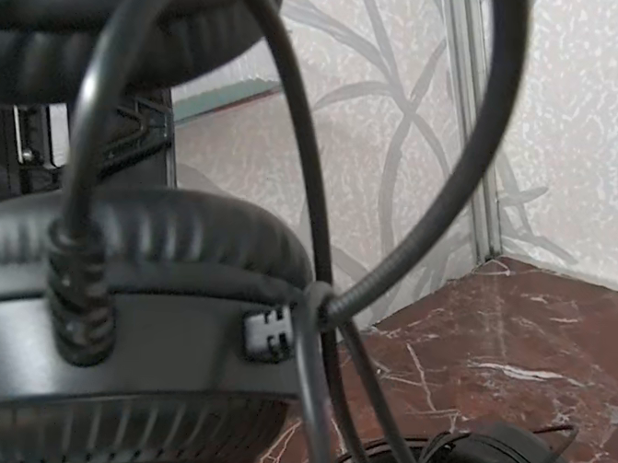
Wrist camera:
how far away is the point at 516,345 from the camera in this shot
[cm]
73.7 cm

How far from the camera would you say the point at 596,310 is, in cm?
76.8 cm

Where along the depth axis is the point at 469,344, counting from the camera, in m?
0.764 m

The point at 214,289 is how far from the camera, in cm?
11.1 cm

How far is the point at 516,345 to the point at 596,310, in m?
0.110 m

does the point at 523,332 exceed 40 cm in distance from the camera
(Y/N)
Y

